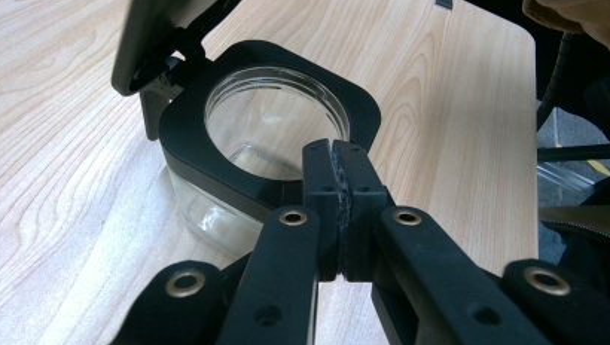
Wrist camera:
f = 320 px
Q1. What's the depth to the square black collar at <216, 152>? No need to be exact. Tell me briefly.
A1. Depth: 4 inches.

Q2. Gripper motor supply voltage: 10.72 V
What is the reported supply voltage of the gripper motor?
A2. 10.72 V

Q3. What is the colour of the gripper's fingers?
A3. Black

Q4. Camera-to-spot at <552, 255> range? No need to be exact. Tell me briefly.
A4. Approximately 12 inches.

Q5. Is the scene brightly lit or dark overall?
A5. Brightly lit

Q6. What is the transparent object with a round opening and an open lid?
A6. It is a clear container with a hinged lid.

